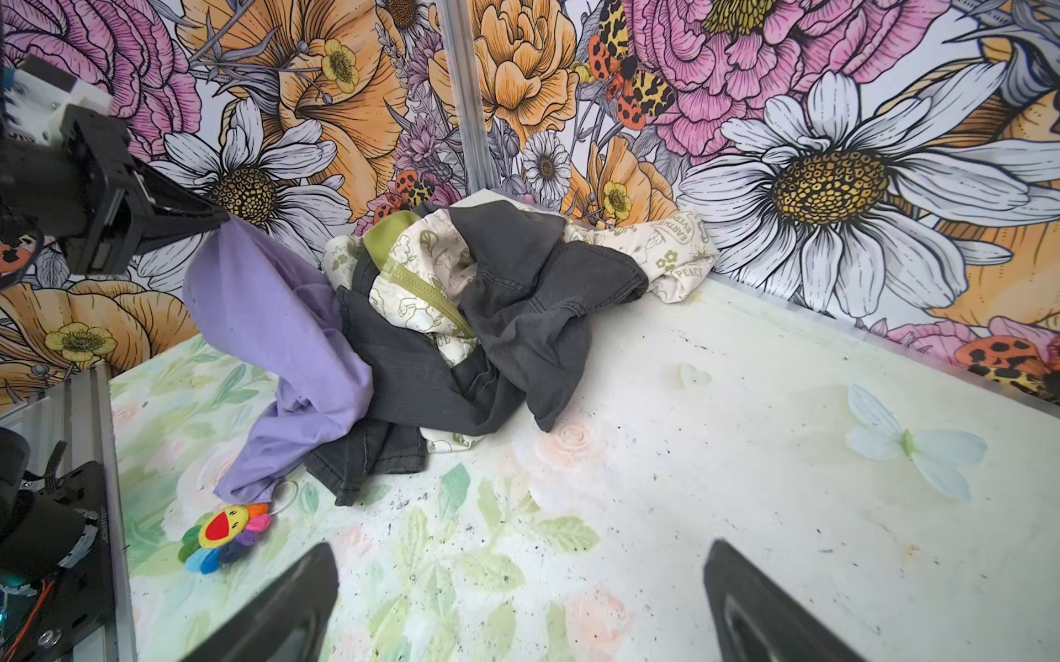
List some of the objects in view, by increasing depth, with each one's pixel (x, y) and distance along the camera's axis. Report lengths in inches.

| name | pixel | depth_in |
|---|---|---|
| colorful flower keychain | [227, 536] | 13.1 |
| white green patterned cloth | [722, 411] | 15.2 |
| dark gray pants | [529, 303] | 17.0 |

